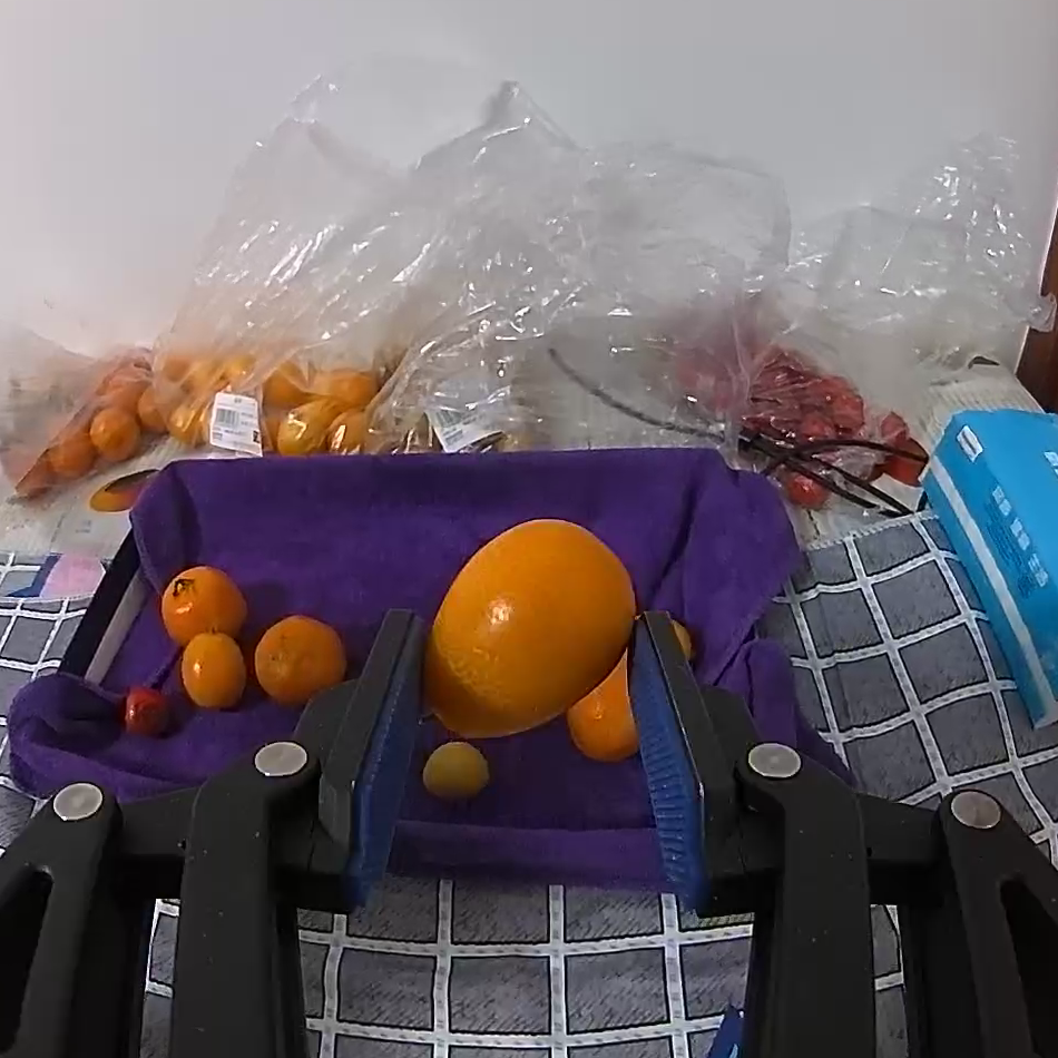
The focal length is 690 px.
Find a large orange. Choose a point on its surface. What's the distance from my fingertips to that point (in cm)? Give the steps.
Where the fingertips would meet: at (533, 645), depth ≈ 12.9 cm
Large orange: at (527, 626), depth ≈ 10.5 cm
Forward = object depth − fingertip depth = 10.5 − 12.9 = -2.4 cm
Right of the fingertips ≈ -0.1 cm
Down from the fingertips ≈ -1.0 cm
Distance = √(forward² + right² + down²) = √((-2.4)² + (-0.1)² + (-1.0)²) = 2.6 cm
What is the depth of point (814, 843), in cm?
6.1
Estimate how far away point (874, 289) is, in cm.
38.5
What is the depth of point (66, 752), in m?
0.234
